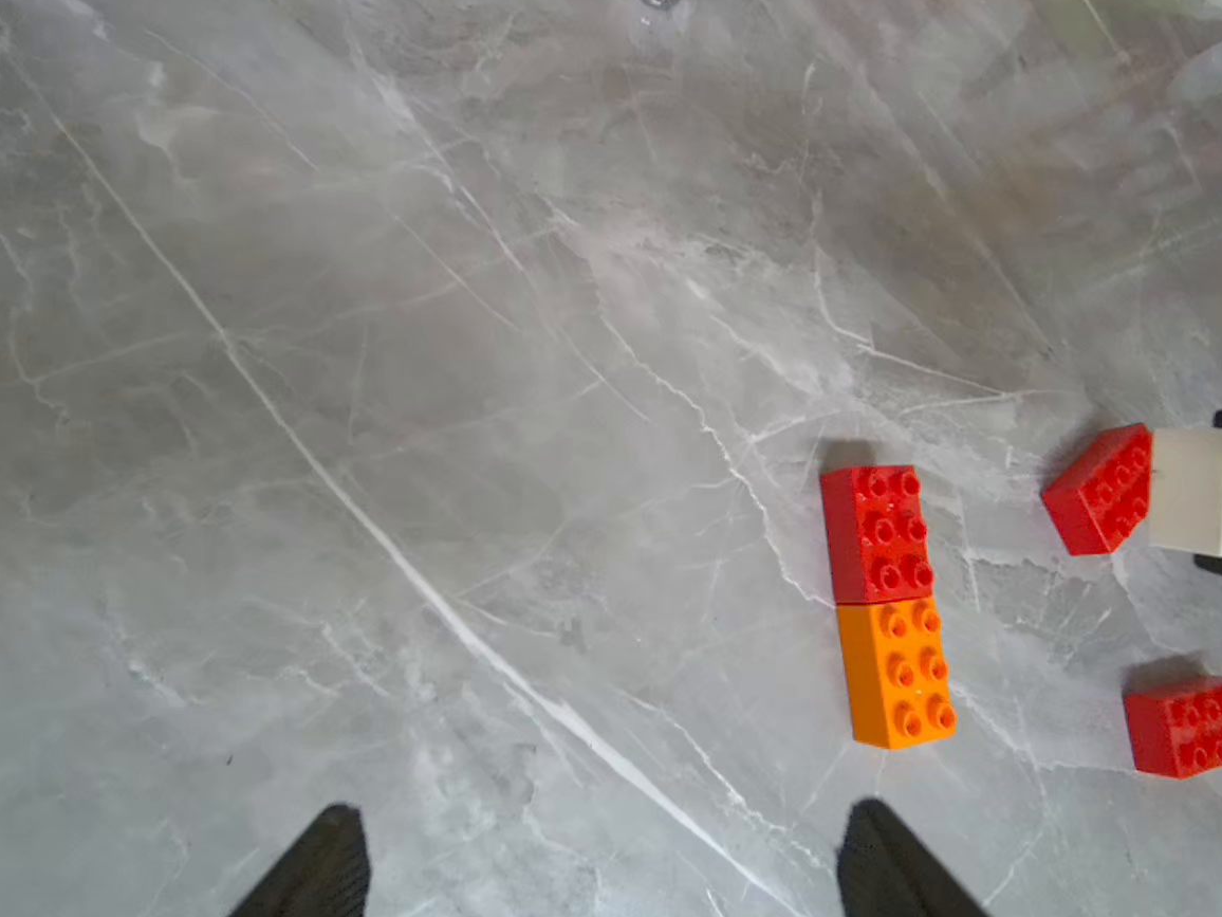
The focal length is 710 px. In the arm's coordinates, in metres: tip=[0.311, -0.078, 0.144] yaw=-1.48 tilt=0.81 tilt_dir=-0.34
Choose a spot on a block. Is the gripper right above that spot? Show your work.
Block: pixel (899, 671)
Going straight down, the gripper lands at: (427, 733)
Gap right in the picture: about 0.163 m
Gap up in the picture: about 0.014 m
Picture right, in the arm's axes = (cos(yaw), sin(yaw)) = (cos(-1.48), sin(-1.48)) = (0.091, -0.996)
Picture up, in the arm's axes = (-sin(yaw), cos(yaw)) = (0.996, 0.091)
Move = gap right * picture right + gap up * picture up = 0.163 * (0.091, -0.996) + 0.014 * (0.996, 0.091) = (0.029, -0.161) m
Target = tip + move = (0.311, -0.078) + (0.029, -0.161) = (0.340, -0.239) m
Distance to move = sqrt(0.029^2 + (-0.161)^2) = 0.164 m
Lined up (within 0.02 m)? 0.164 >= 0.02, so no
